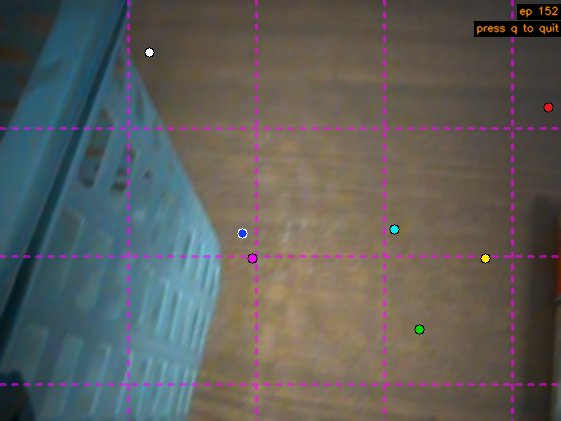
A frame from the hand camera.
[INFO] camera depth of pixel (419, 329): 15 inches
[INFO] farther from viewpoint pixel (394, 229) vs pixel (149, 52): pixel (149, 52)
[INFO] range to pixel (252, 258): 16 inches
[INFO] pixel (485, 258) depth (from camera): 15 inches
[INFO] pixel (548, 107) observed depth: 16 inches
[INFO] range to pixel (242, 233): 17 inches
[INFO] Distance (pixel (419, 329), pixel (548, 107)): 8 inches
